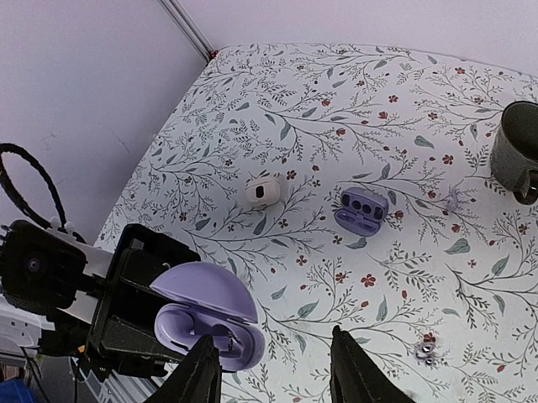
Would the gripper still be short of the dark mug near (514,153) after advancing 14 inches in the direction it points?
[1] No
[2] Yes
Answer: 1
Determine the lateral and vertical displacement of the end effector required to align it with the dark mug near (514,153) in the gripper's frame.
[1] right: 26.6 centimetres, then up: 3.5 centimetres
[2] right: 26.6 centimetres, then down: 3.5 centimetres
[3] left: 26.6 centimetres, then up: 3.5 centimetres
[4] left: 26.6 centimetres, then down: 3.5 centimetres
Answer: 1
